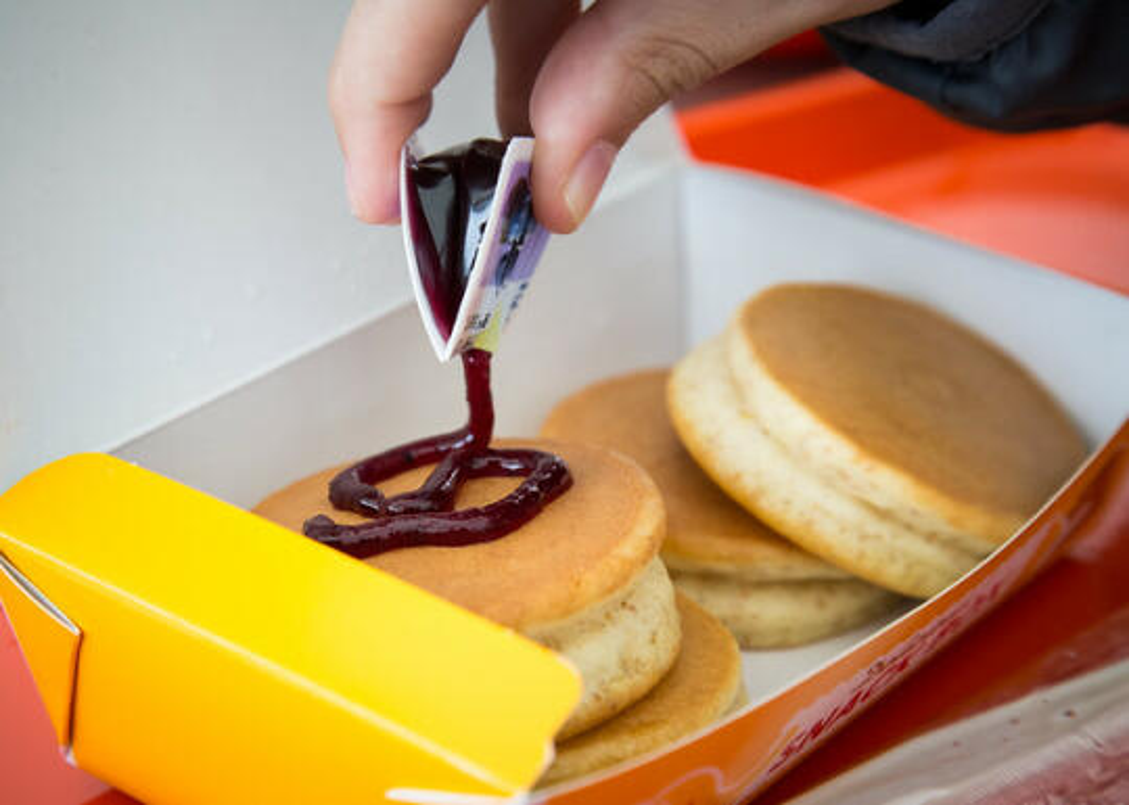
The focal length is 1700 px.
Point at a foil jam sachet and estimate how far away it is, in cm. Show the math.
Position in the image: (469, 239)
Opposite edges: (463, 350), (473, 141)
Size in the image = sqrt((473 - 463)**2 + (350 - 141)**2) = 209 px
Physical size ~ 3.8 cm
Distance from the camera = focal length * physical size / size in the image = 1700 * 3.8 / 209 = 30.9 cm
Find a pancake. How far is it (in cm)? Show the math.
Position in the image: (548, 569)
Opposite edges: (297, 481), (678, 624)
Size in the image = sqrt((678 - 297)**2 + (624 - 481)**2) = 407 px
Physical size ~ 7.2 cm
Distance from the camera = focal length * physical size / size in the image = 1700 * 7.2 / 407 = 30.1 cm
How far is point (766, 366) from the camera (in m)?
0.378
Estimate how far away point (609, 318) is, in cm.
46.3
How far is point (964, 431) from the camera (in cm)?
39.5
